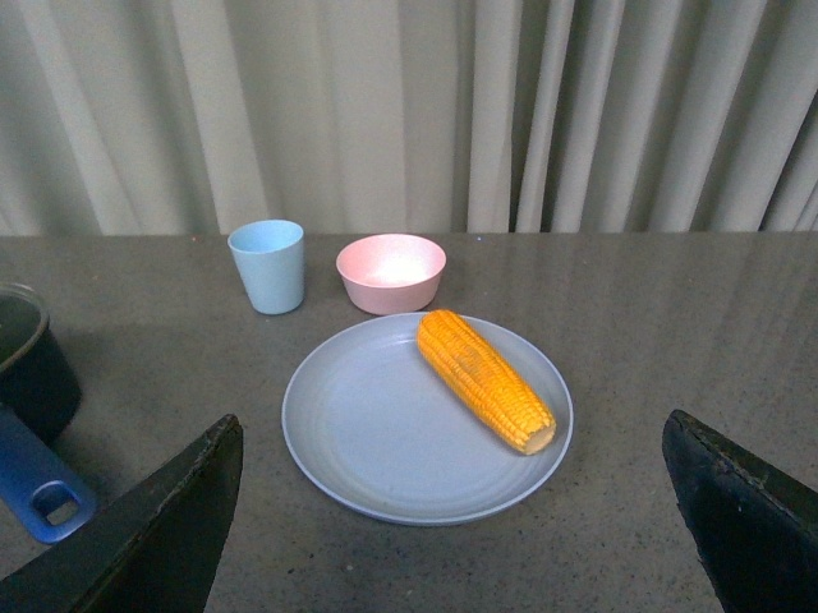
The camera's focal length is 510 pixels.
How far forward is the corn, measured from the fingertips along where the gripper points? Tell me briefly.
0.267 meters ahead.
Estimate the sideways and vertical offset of the plate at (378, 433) from the gripper's line of sight. Answer in a sentence.
It needs 0.033 meters left and 0.217 meters down.
If the gripper were to line up with the corn, would it shift left or right? Tell me briefly.
right
